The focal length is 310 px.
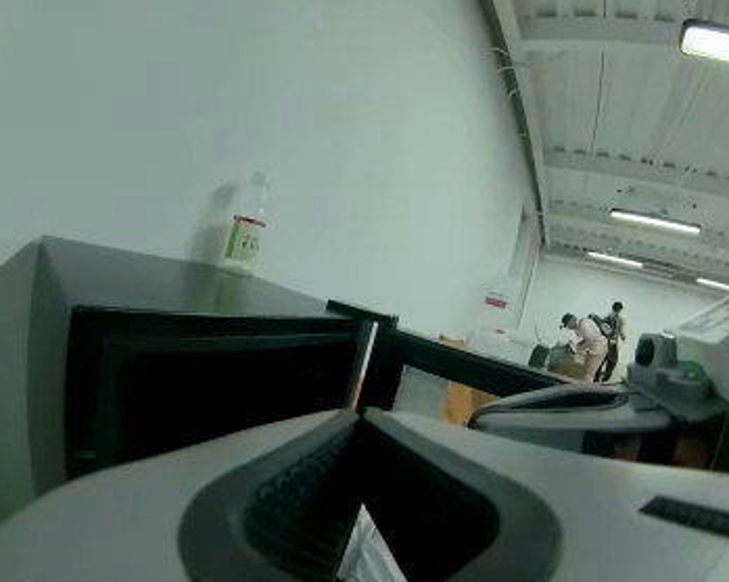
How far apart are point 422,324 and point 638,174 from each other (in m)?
2.973

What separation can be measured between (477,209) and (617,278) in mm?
5430

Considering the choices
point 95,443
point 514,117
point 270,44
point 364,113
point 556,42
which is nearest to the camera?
point 95,443

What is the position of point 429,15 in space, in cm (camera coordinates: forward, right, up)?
(95.5, 26.6, 106.4)

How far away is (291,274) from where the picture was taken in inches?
30.84

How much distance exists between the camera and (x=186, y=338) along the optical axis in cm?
22.9

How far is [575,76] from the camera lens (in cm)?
179.8

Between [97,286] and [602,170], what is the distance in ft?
12.826

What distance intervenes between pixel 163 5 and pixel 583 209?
17.648 feet

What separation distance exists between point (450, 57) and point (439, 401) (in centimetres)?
143.7

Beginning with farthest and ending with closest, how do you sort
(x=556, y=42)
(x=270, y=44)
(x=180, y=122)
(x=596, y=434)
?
(x=556, y=42)
(x=270, y=44)
(x=180, y=122)
(x=596, y=434)

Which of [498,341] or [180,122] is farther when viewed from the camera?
[498,341]

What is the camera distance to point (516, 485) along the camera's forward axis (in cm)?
7.0

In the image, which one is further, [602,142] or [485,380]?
[602,142]

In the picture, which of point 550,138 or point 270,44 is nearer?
point 270,44

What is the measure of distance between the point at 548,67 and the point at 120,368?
280.5 cm

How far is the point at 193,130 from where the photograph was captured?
0.469 m

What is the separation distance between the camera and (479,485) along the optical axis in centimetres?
7.1

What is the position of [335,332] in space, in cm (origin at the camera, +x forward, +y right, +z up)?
(40.6, -3.7, -5.4)

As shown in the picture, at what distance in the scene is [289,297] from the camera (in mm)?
465

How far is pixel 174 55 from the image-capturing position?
388 mm

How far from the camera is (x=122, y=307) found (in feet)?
0.598

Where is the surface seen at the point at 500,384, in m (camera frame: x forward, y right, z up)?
(0.373, 0.168, -0.118)
